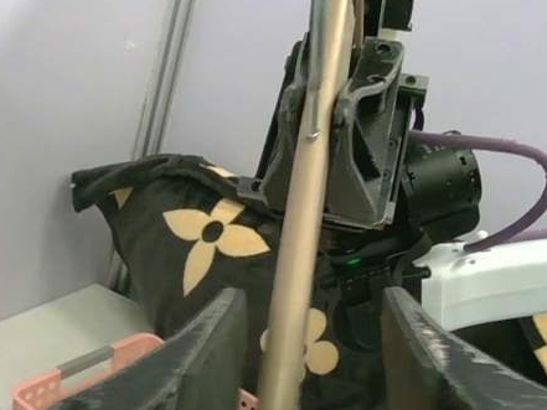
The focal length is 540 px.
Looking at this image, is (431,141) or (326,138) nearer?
(326,138)

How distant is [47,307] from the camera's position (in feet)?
2.930

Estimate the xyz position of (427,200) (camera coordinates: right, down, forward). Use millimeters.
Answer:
(100, -3, 342)

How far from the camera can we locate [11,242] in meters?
0.802

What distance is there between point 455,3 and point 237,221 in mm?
429

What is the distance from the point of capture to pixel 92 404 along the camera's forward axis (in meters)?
0.076

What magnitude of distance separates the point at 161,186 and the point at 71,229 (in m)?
0.209

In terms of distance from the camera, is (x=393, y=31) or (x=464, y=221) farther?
(x=464, y=221)

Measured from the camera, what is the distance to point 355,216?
0.245m

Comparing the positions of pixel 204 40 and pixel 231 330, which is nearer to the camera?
pixel 231 330

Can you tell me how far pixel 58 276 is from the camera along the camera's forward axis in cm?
91.5

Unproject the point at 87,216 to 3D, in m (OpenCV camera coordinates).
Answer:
(-0.309, 0.020, 0.928)

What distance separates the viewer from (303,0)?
2.764 ft

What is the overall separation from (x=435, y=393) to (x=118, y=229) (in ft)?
2.735

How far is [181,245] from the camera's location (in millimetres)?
754

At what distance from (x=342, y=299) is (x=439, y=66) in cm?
53.2

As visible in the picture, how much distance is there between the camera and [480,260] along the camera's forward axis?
1.212 feet

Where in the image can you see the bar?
(304, 193)
